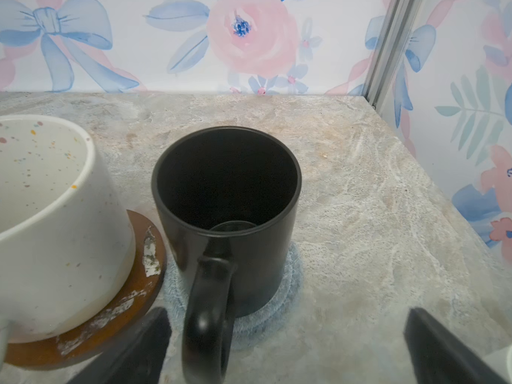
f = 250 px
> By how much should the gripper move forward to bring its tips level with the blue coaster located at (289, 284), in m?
0.082
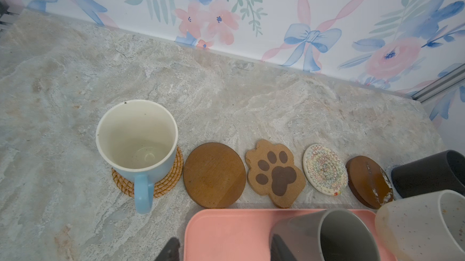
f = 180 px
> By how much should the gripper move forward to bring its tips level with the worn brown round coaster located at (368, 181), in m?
0.245
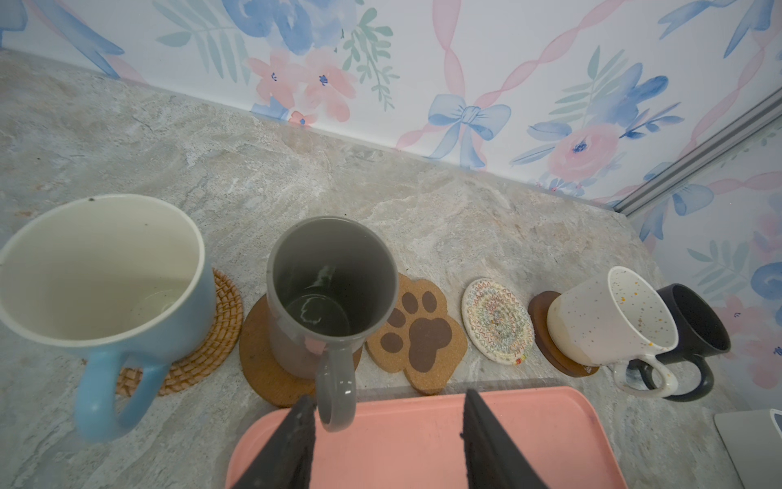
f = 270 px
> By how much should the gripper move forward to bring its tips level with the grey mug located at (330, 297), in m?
0.161
